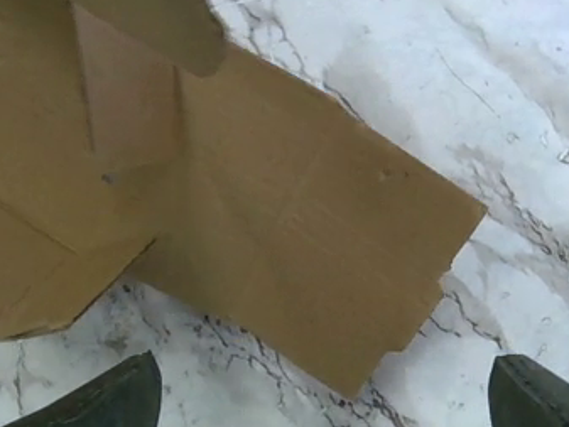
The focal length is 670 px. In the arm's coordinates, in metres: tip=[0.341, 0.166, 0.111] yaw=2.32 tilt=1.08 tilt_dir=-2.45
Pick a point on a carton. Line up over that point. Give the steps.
Carton: at (41, 122)
Where the gripper would land: (304, 387)
Error right in the image ≈ -0.083 m
Error up in the image ≈ 0.078 m
Image right, in the arm's axes = (cos(yaw), sin(yaw)) = (cos(2.32), sin(2.32)) = (-0.681, 0.732)
Image up, in the arm's axes = (-sin(yaw), cos(yaw)) = (-0.732, -0.681)
Move = error right × image right + error up × image up = -0.083 × (-0.681, 0.732) + 0.078 × (-0.732, -0.681) = (-0.001, -0.114) m
Goal = tip + move = (0.341, 0.166) + (-0.001, -0.114) = (0.340, 0.052) m
Distance to move = √((-0.001)² + (-0.114)²) = 0.114 m
Lined up before moving (within 0.02 m)? 0.114 ≥ 0.02, so no
